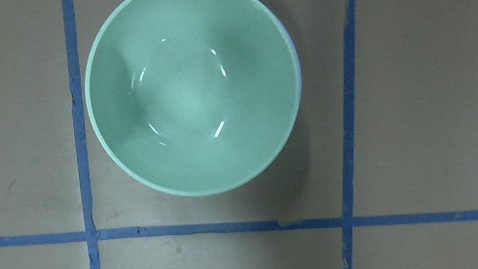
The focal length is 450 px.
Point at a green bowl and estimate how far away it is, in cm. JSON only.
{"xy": [193, 70], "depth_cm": 39.0}
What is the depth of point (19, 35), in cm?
39.5
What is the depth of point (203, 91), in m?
0.39
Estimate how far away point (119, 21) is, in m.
0.32
